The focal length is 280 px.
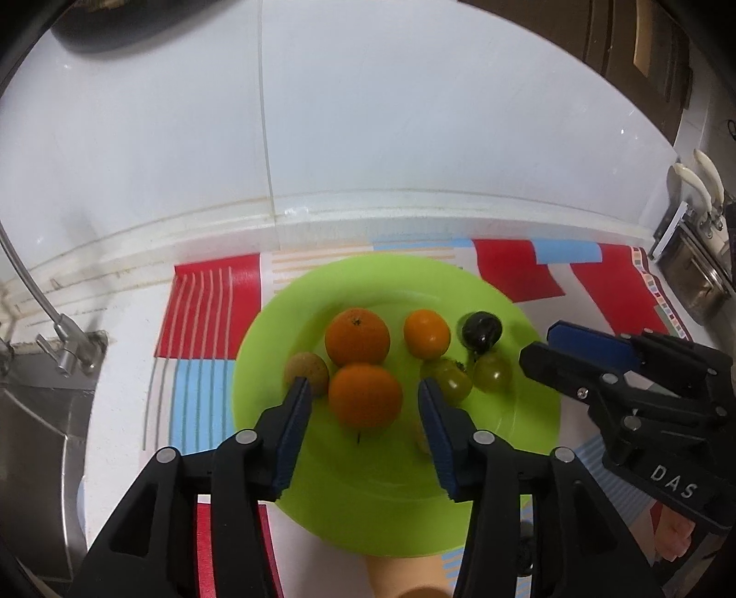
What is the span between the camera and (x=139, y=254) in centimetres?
20.1

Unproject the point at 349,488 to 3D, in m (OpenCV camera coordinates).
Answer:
(-0.008, 0.093, 0.129)

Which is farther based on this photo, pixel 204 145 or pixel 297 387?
pixel 204 145

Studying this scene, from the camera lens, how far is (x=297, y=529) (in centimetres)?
11.8

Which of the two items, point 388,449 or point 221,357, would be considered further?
point 221,357

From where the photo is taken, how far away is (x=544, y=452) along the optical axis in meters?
0.13

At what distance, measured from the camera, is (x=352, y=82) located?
153 mm

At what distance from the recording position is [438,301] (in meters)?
0.21

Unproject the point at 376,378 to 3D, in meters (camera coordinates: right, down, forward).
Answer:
(0.006, 0.033, 0.136)

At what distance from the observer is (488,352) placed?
18.2cm

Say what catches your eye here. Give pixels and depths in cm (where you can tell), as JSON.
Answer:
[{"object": "mat", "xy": [207, 313], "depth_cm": 19.5}, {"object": "brown fruit", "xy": [305, 370]}, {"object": "knife block", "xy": [690, 276]}, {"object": "dark plum", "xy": [480, 329], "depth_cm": 18.0}, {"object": "lime-green plate", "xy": [368, 520], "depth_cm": 11.4}]

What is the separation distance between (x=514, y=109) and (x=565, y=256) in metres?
0.20

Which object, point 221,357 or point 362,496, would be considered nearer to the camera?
point 362,496

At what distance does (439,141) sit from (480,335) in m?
0.16

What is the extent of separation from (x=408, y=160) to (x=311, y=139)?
8.3 cm

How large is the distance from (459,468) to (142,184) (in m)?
0.28

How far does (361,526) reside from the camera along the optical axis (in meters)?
0.11

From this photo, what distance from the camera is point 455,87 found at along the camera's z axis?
161mm
